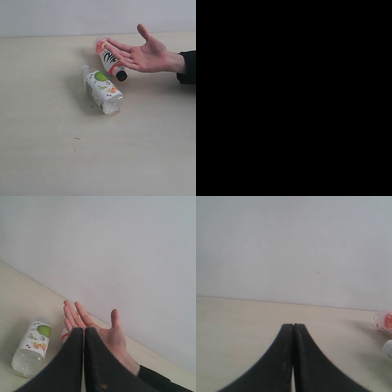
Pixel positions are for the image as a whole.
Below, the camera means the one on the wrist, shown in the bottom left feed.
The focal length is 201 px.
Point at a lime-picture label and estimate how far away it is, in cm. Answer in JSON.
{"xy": [33, 347], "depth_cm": 42.7}
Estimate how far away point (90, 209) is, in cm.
70.6
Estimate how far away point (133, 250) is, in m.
0.668
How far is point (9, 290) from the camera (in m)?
0.737
